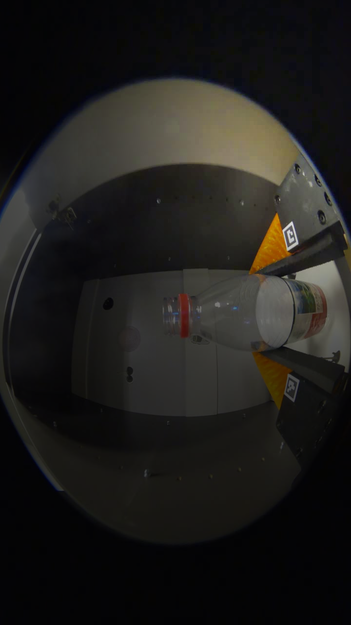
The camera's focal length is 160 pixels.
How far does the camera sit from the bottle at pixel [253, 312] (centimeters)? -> 9.2 centimeters
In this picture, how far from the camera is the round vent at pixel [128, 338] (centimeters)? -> 35.2 centimeters
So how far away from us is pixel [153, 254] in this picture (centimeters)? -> 33.8 centimeters
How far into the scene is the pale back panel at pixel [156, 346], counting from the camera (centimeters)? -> 34.0 centimeters
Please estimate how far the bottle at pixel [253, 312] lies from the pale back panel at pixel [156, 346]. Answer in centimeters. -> 28.2 centimeters
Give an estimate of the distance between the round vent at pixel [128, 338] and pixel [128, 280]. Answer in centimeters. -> 16.3 centimeters
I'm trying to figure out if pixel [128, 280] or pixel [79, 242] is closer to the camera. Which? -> pixel [79, 242]
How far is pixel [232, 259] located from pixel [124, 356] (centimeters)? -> 37.7 centimeters
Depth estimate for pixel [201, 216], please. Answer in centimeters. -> 23.4 centimeters
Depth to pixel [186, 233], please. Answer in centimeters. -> 27.6 centimeters
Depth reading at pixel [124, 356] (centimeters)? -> 33.9 centimeters
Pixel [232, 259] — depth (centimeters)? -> 34.8 centimeters
